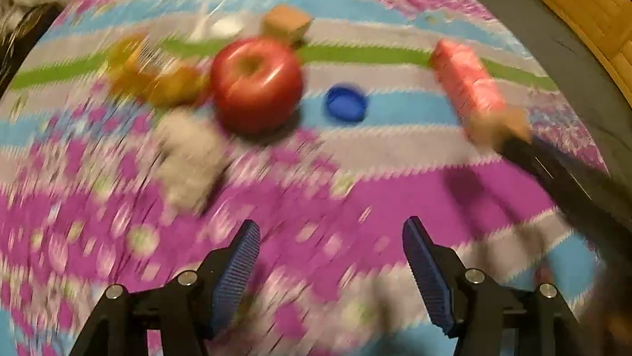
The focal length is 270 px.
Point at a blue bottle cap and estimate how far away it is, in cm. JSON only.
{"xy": [346, 103], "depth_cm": 23.9}
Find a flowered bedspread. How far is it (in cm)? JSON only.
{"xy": [374, 202], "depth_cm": 19.5}
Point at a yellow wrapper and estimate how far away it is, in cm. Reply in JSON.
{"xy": [154, 74], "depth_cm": 17.5}
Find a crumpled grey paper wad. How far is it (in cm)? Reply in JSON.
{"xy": [189, 162], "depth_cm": 14.6}
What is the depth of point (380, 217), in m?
0.189
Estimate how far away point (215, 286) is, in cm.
7.1
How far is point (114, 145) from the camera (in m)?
0.171
